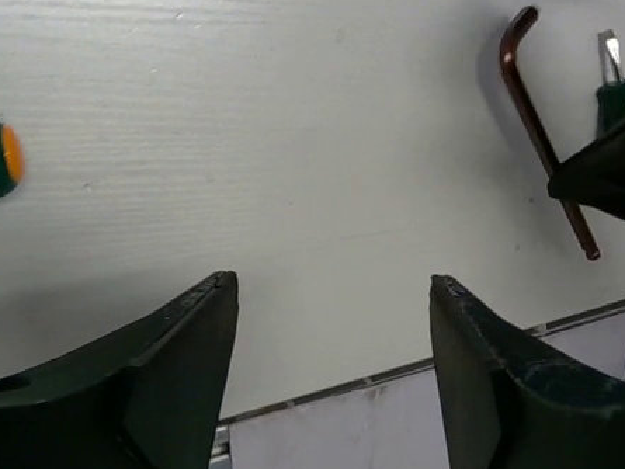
> What distance is there between pixel 322,344 and pixel 263,375? In cm, please.
~4 centimeters
> How much extra distance from the camera does pixel 263,375 have compared with pixel 82,37? In cm, please.
~8 centimeters
> How do pixel 322,344 and pixel 125,141 compare, which is closer to the camera?
pixel 125,141
> Depth to pixel 444,319, please. In cm, please.
~12 centimeters
> What's the front-to-back distance from pixel 131,163 to pixel 336,115, relative to the camera? In cm, please.
~4 centimeters
